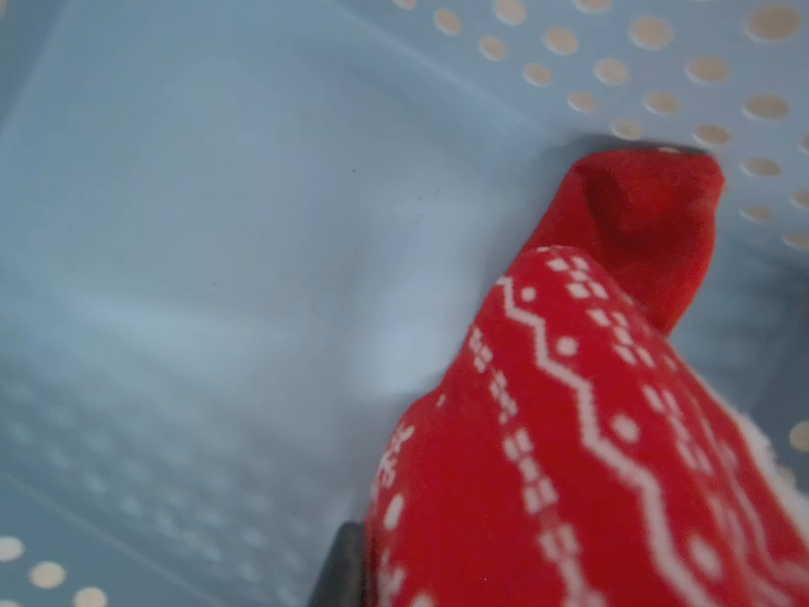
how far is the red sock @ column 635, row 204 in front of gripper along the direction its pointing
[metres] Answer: 0.06
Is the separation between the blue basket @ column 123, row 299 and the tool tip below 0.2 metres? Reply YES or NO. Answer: YES.
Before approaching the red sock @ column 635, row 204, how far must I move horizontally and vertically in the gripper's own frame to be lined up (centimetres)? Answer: right: 7, then up: 5
